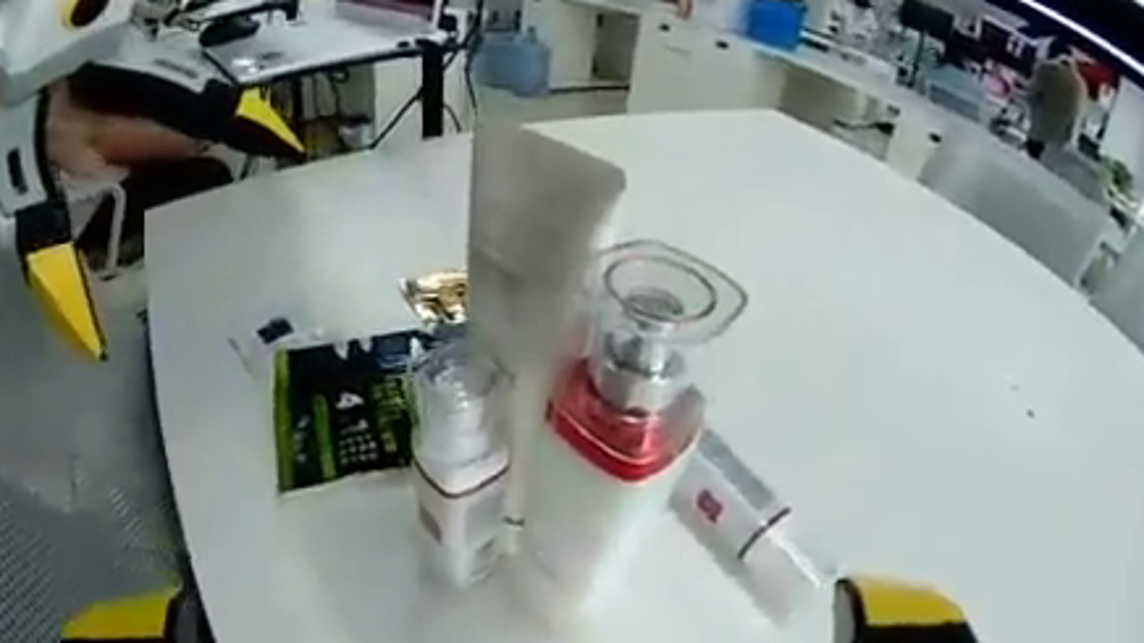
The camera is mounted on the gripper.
Need depth of the white bottle seen at (460, 452) from the camera. A rough figure will do. Reply in plain English. -> Roughly 17 centimetres.
Is the width of the white bottle seen at (460, 452) above 6.3 centimetres? (yes/no) -> no
